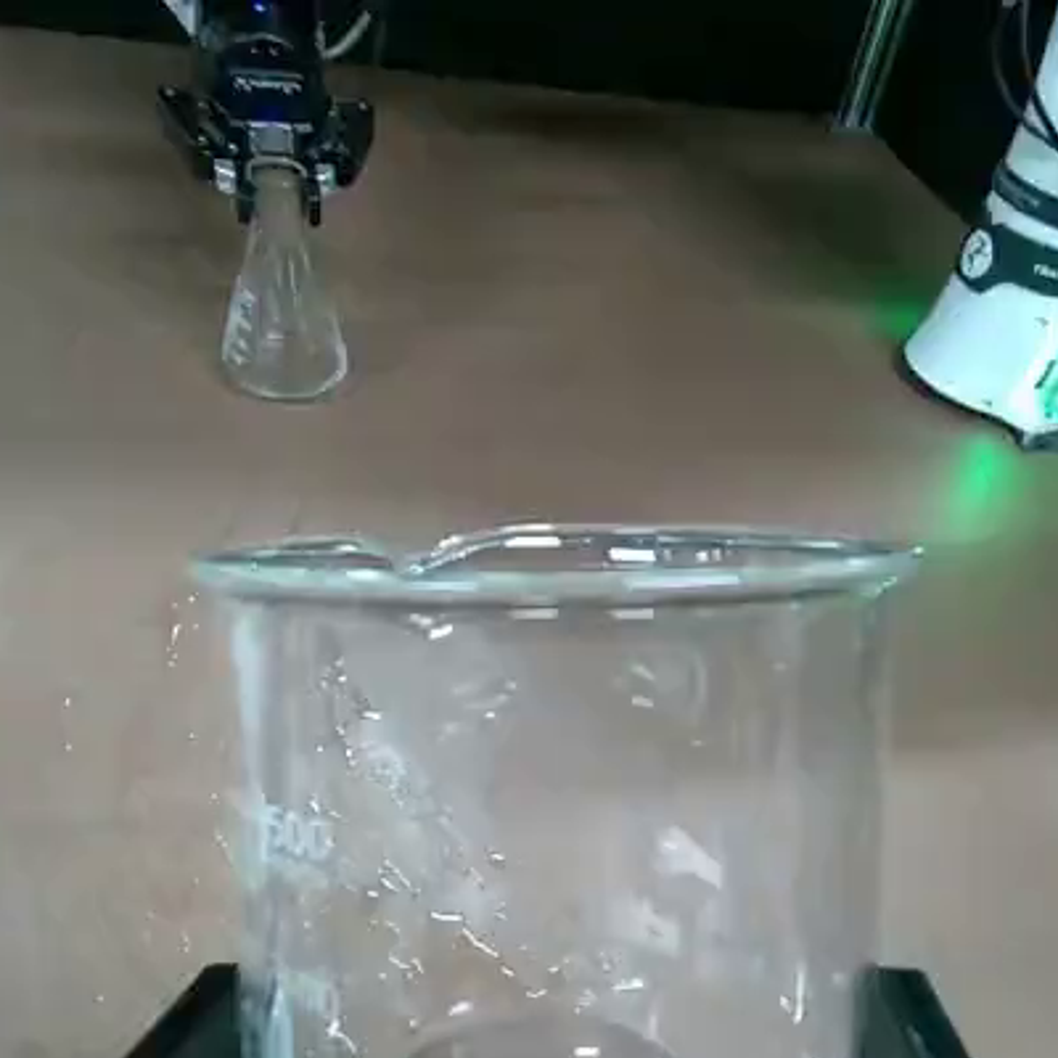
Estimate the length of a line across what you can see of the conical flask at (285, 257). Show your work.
Real size ~ 15.4 cm
Opposite edges: (285, 165), (285, 400)
Apparent size = 400 - 165 = 235 px
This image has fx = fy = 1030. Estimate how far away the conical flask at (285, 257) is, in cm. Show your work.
Distance = focal length * real size / apparent size = 1030 * 15.4 / 235 = 67.5 cm
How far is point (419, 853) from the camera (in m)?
0.16
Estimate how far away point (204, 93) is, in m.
0.65
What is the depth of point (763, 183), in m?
1.19
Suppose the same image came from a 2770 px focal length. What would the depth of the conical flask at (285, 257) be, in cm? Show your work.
Distance = focal length * real size / apparent size = 2770 * 15.4 / 235 = 181.5 cm
